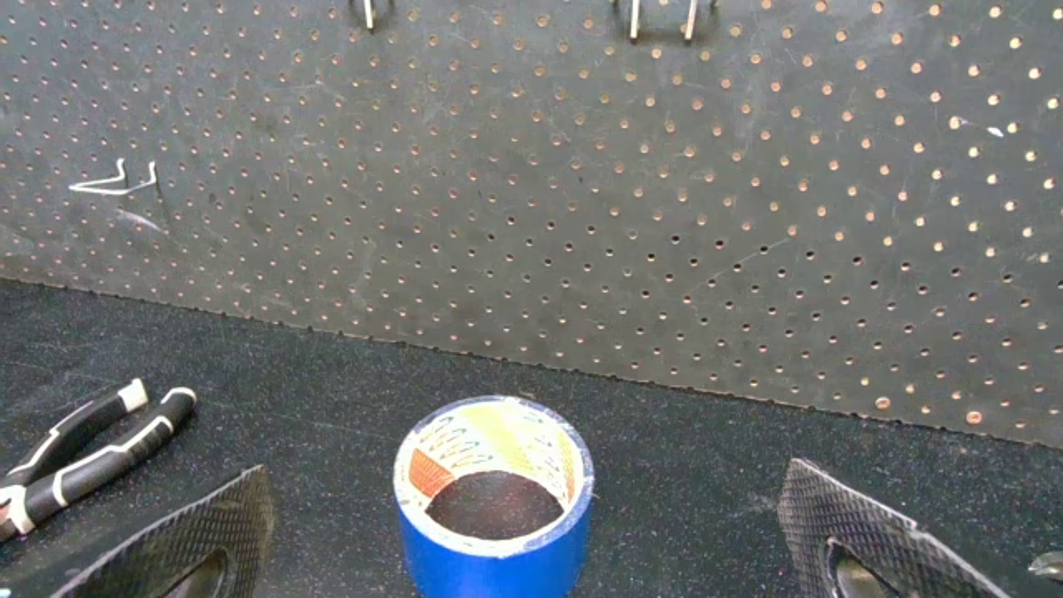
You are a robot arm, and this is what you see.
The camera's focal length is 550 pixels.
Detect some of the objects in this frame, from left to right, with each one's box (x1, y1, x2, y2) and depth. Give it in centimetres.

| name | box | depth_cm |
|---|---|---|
| black handled pliers | [0, 379, 196, 543] | 27.1 |
| black pegboard | [0, 0, 1063, 445] | 30.0 |
| blue tape roll | [395, 395, 593, 598] | 28.7 |

